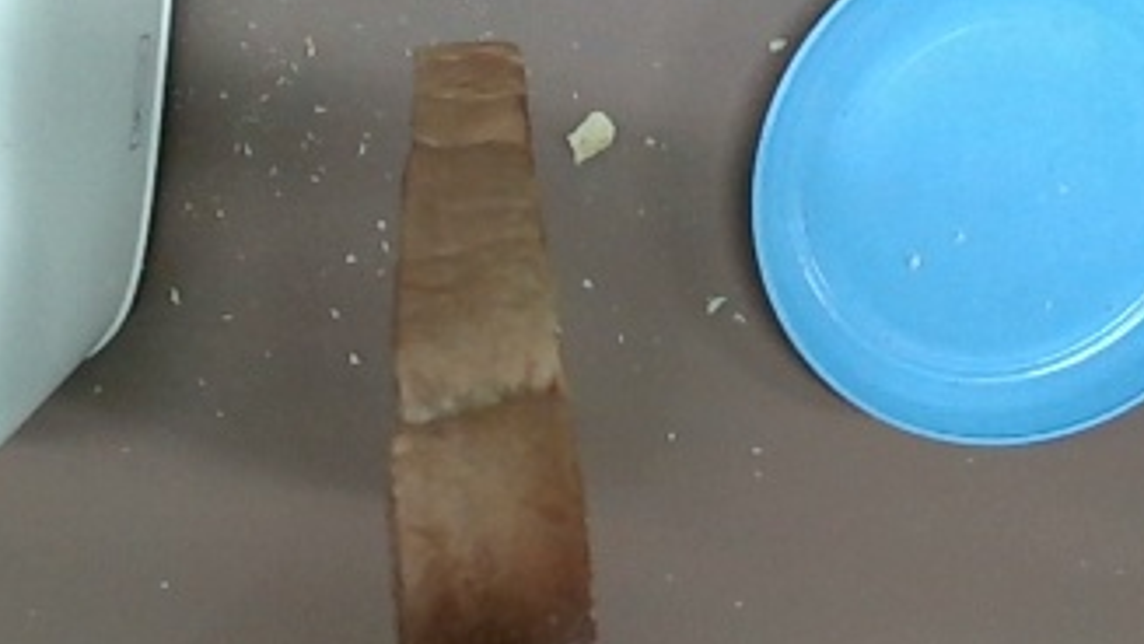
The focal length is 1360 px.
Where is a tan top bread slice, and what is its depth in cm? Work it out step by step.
Pixel: (491, 519)
Edges: (393, 461), (574, 449)
Span in pixels = sqrt((574 - 393)**2 + (461 - 449)**2) = 181 px
Physical span ~ 1.8 cm
Distance = focal length * physical span / span in pixels = 1360 * 1.8 / 181 = 13.5 cm
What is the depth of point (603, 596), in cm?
55.7
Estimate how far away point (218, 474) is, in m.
0.53
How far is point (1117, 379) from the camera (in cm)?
52.5
